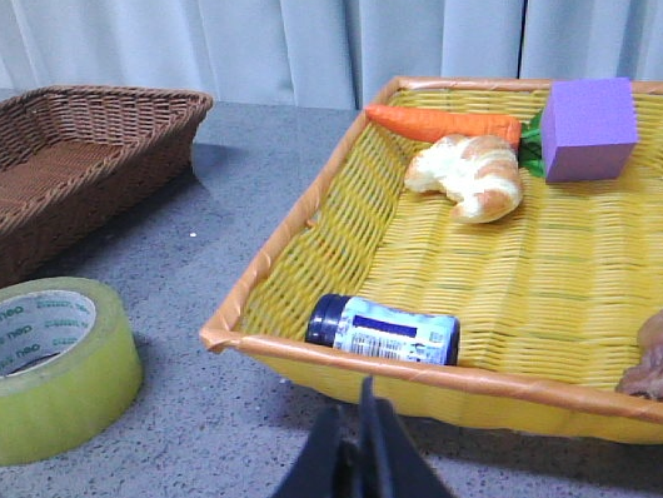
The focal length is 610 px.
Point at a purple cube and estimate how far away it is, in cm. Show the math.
Position in the image: (589, 133)
Edge pixels: (586, 80), (591, 179)
Apparent size = sqrt((591 - 586)^2 + (179 - 80)^2) = 99 px
Physical size: about 7.9 cm
Distance from the camera = focal length * physical size / apparent size = 610 * 7.9 / 99 = 48.7 cm
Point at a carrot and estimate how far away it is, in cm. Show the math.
Position in the image: (422, 124)
Edge pixels: (371, 119), (519, 132)
Apparent size = sqrt((519 - 371)^2 + (132 - 119)^2) = 149 px
Physical size: about 13.0 cm
Distance from the camera = focal length * physical size / apparent size = 610 * 13.0 / 149 = 53.2 cm
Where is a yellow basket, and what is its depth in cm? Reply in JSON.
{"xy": [553, 284], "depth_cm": 42.3}
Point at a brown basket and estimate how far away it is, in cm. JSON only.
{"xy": [53, 159], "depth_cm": 66.7}
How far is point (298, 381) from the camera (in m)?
0.33
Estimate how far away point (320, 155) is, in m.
0.66
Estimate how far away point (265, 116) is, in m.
0.77
